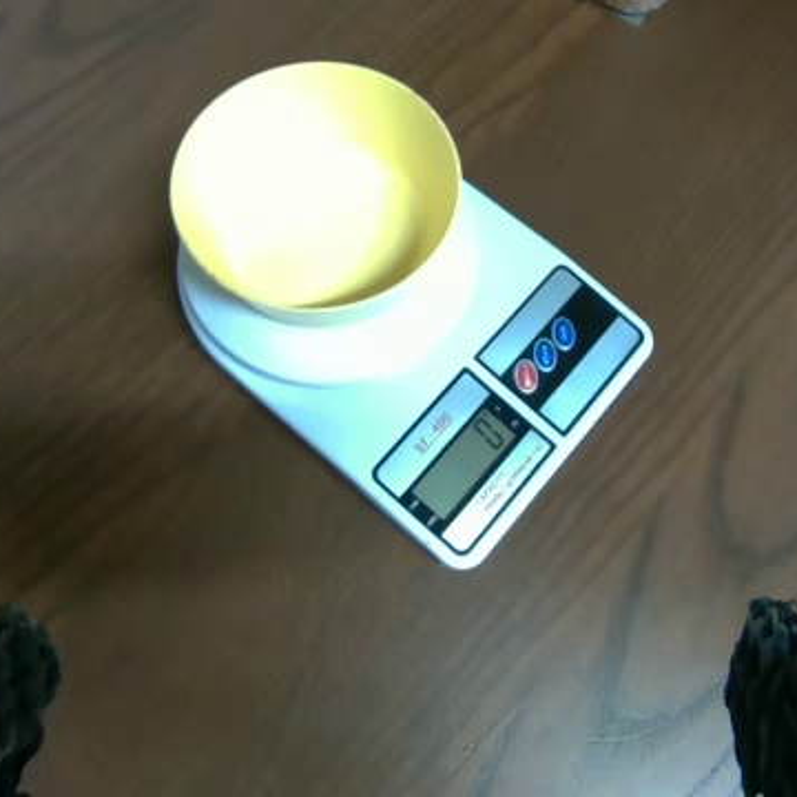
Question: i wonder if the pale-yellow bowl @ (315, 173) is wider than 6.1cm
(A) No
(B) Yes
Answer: (B) Yes

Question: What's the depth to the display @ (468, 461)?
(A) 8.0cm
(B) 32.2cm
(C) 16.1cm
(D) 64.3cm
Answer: (B) 32.2cm

